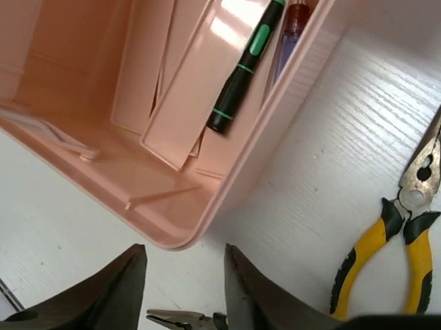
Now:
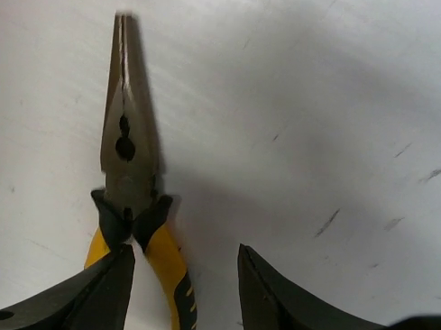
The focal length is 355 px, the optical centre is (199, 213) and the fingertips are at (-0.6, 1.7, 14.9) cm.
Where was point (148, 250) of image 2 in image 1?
[414, 242]
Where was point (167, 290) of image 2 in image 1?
[418, 275]
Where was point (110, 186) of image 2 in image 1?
[402, 195]
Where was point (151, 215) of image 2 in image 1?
[423, 220]
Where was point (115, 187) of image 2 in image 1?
[406, 196]
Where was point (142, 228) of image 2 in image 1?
[415, 227]
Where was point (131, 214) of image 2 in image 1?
[410, 216]
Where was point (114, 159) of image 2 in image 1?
[413, 179]
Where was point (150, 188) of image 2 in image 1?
[430, 202]
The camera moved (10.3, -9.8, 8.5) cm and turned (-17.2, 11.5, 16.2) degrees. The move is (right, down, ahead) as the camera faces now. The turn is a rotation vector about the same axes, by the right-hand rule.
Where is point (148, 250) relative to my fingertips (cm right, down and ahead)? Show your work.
Same point in image 1: (414, 242)
Lens distortion: small
Corrected for the turn = (414, 242) rotated by (17.2, -11.5, -16.2) degrees = (318, 88)
Parallax in x = 318 - 148 = 170 px
Pixels from centre = 318 - 199 = 119 px
Depth = (focal length * move right - pixels from centre * move ahead) / parallax = (355 * 10.3 - 119 * 8.5) / 170 = (3656.5 - 1011.5) / 170 = 2645 / 170 = 15.6 cm
Right of the camera = (x - centre x) * depth / focal length = (148 - 199) * 15.6 / 355 = -2.2 cm
Down from the camera = (y - centre y) * depth / focal length = (250 - 213) * 15.6 / 355 = 1.6 cm
Offset = (right, down, depth) - fingertips = (-2.2, 1.6, 15.6) - (-0.6, 1.7, 14.9) = (-1.6, -0.1, 0.7) cm
Between the fingers? yes
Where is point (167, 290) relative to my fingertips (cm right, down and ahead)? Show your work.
Same point in image 1: (418, 275)
Lens distortion: small
Corrected for the turn = (418, 275) rotated by (17.2, -11.5, -16.2) degrees = (326, 119)
Parallax in y = 119 - 290 = -171 px
Pixels from centre = 119 - 213 = -94 px
Depth = (focal length * move down - pixels from centre * move ahead) / parallax = (355 * (-9.8) - (-94) * 8.5) / (-171) = (-3479 - (-799)) / (-171) = -2680 / (-171) = 15.7 cm
Right of the camera = (x - centre x) * depth / focal length = (167 - 199) * 15.7 / 355 = -1.4 cm
Down from the camera = (y - centre y) * depth / focal length = (290 - 213) * 15.7 / 355 = 3.4 cm
Offset = (right, down, depth) - fingertips = (-1.4, 3.4, 15.7) - (-0.6, 1.7, 14.9) = (-0.8, 1.7, 0.8) cm
Between the fingers? maybe
